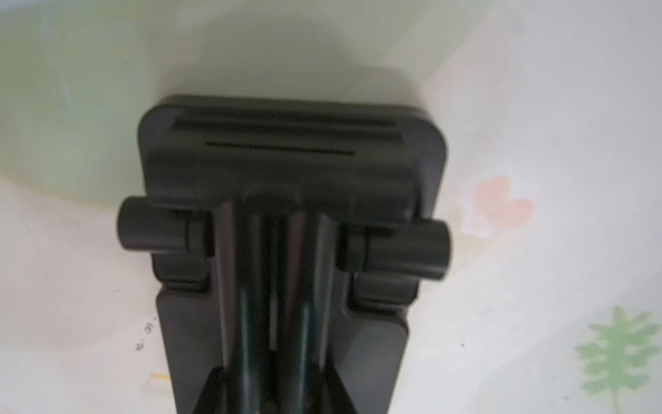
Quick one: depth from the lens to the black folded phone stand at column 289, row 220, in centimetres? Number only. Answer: 7
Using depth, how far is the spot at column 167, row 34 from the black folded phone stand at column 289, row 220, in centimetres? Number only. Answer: 5
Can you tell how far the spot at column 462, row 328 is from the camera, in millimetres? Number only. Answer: 122
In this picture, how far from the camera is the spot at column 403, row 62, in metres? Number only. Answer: 0.08
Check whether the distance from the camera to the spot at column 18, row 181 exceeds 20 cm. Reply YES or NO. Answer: NO
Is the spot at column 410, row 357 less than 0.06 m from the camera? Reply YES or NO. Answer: NO
